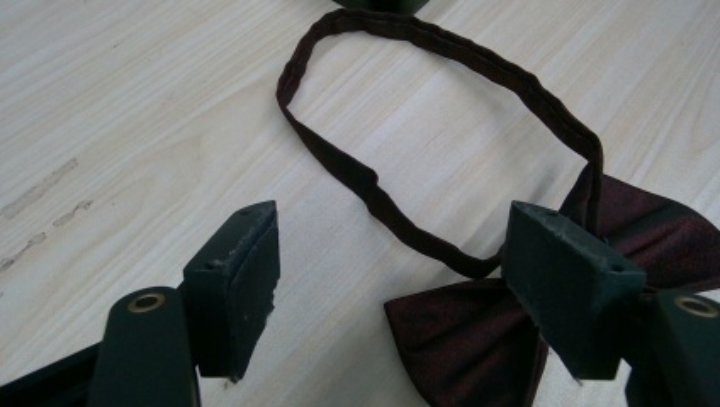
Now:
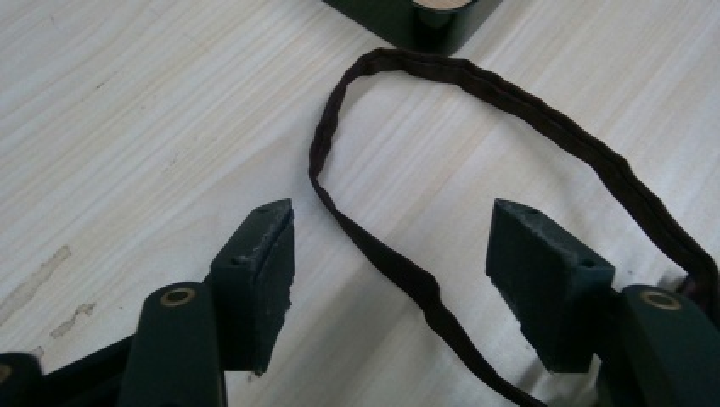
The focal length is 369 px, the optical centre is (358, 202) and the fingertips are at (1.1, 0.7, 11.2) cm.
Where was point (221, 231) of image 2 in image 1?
[202, 149]
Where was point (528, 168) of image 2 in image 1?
[466, 101]
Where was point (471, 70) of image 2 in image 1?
[417, 24]
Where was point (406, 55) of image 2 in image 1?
[363, 14]
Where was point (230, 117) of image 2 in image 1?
[219, 66]
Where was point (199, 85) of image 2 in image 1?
[196, 44]
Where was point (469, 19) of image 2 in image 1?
out of view
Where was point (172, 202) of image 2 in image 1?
[165, 126]
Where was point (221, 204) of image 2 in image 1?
[205, 128]
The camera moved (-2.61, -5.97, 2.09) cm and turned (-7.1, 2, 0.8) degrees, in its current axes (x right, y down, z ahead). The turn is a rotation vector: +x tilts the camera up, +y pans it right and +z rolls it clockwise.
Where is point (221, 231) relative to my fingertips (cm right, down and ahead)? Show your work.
Match in image 1: (202, 149)
Lens distortion: small
With the camera's turn undone = (202, 149) rotated by (7.1, -2, -0.8) degrees = (181, 102)
Shift in y = 102 - 231 = -129 px
Pixels from centre = 102 - 202 = -100 px
Depth = (focal length × move down - pixels from centre × move ahead) / shift = (369 × (-5.97) - (-100) × 2.09) / (-129) = (-2202.93 - (-209)) / (-129) = -1993.93 / (-129) = 15.5 cm
Right of the camera = (x - centre x) × depth / focal length = (221 - 358) × 15.5 / 369 = -5.8 cm
Down from the camera = (y - centre y) × depth / focal length = (231 - 202) × 15.5 / 369 = 1.2 cm
From the fingertips = (right, down, depth) - fingertips = (-5.8, 1.2, 15.5) - (1.1, 0.7, 11.2) = (-6.9, 0.5, 4.3) cm
Between the fingers? no
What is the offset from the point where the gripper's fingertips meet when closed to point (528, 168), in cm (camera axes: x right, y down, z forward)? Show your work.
Match in image 1: (466, 101)
Lens distortion: small
With the camera's turn undone = (466, 101) rotated by (7.1, -2, -0.8) degrees = (455, 50)
Shift in y = 50 - 168 = -118 px
Pixels from centre = 50 - 202 = -152 px
Depth = (focal length × move down - pixels from centre × move ahead) / shift = (369 × (-5.97) - (-152) × 2.09) / (-118) = (-2202.93 - (-317.68)) / (-118) = -1885.25 / (-118) = 16.0 cm
Right of the camera = (x - centre x) × depth / focal length = (528 - 358) × 16.0 / 369 = 7.4 cm
Down from the camera = (y - centre y) × depth / focal length = (168 - 202) × 16.0 / 369 = -1.5 cm
From the fingertips = (right, down, depth) - fingertips = (7.4, -1.5, 16.0) - (1.1, 0.7, 11.2) = (6.3, -2.2, 4.8) cm
Between the fingers? no
